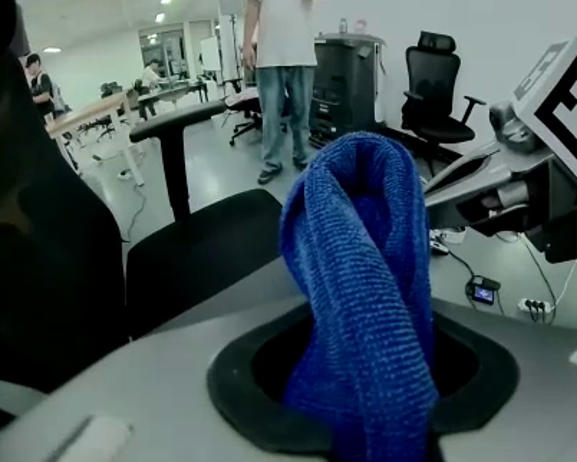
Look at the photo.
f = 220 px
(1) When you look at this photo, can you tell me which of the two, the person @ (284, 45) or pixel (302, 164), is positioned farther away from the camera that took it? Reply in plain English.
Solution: Pixel (302, 164), I'd say.
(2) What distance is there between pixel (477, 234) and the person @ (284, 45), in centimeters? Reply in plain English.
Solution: Approximately 174.9 cm.
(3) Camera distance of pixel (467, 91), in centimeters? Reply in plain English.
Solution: Maybe 114.7 cm.
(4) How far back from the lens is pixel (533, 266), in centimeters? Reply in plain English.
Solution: I'd estimate 75.9 cm.
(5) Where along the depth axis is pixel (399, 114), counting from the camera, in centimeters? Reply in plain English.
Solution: Looks like 181.9 cm.
